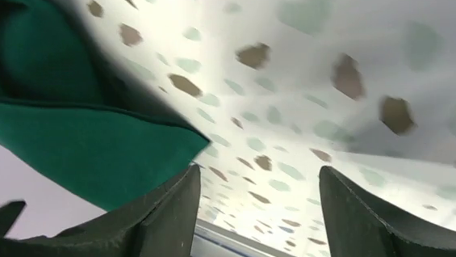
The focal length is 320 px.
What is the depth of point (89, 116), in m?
0.18
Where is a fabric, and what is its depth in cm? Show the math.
Location: (64, 121)
Opposite edges: (17, 155), (100, 60)
Apparent size = sqrt((100 - 17)**2 + (155 - 60)**2) = 126 px
Physical size ~ 7.6 cm
Distance from the camera = focal length * physical size / apparent size = 320 * 7.6 / 126 = 19.3 cm
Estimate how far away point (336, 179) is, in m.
0.12
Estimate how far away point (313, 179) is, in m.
0.19
